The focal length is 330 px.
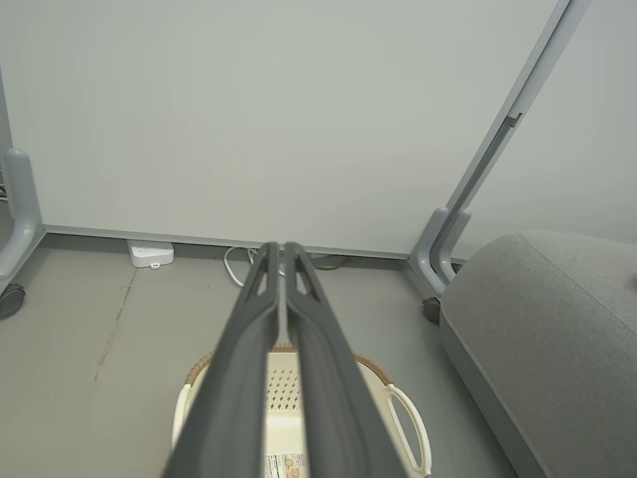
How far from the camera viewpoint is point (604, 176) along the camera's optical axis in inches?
37.23

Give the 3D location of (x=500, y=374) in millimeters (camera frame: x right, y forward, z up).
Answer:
(301, 564, -226)

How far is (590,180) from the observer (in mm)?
943

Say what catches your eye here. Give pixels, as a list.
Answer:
- basket [406,425]

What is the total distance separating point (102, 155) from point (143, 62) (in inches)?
7.68

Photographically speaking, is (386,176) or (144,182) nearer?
(144,182)

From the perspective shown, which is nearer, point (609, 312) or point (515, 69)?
point (609, 312)

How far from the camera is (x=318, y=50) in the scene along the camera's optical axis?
0.569 meters

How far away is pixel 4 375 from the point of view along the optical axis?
45.5 cm

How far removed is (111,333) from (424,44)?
0.797 m

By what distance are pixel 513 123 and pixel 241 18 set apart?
2.085 ft

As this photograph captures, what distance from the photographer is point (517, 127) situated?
2.555ft

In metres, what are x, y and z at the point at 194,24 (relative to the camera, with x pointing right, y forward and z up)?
(-0.202, 0.495, 0.350)

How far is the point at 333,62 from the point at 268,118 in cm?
15.7

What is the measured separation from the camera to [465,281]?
675mm

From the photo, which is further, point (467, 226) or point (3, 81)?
point (467, 226)

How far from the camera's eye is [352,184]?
2.491 feet

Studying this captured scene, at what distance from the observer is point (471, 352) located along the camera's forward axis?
2.063ft
